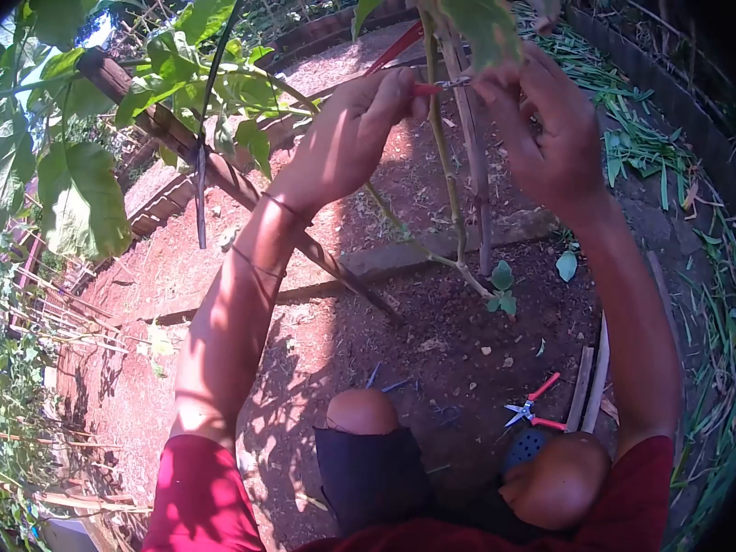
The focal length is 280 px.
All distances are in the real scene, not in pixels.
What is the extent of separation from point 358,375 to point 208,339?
600 millimetres

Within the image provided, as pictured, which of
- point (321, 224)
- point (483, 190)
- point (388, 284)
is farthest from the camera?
point (321, 224)

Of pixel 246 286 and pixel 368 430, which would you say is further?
pixel 368 430

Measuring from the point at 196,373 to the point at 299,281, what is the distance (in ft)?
2.122

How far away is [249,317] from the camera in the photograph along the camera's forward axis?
0.741 feet

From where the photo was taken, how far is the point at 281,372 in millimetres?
850

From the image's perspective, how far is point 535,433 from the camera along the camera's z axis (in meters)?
0.515

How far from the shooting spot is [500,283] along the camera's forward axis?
1.643 feet

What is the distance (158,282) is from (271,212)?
1.908 m

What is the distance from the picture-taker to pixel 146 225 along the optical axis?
176.2cm

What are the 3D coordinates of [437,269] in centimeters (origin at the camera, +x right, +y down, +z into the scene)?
(18.6, -1.8, 74.8)

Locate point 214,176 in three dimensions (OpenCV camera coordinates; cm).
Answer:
(-16.5, -11.1, 26.1)

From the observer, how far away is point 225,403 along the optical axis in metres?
0.236

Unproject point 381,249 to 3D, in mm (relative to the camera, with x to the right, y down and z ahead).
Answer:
(40, -75, 808)

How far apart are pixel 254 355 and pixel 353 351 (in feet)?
1.867

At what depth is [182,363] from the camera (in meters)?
0.218

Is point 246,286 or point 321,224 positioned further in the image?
point 321,224

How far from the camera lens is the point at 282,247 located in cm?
21.4

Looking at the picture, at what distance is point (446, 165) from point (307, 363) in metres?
0.712

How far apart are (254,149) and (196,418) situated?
36.2 centimetres

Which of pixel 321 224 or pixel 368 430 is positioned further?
pixel 321 224

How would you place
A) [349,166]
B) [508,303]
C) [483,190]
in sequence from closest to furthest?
1. [349,166]
2. [483,190]
3. [508,303]

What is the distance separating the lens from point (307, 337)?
0.863m
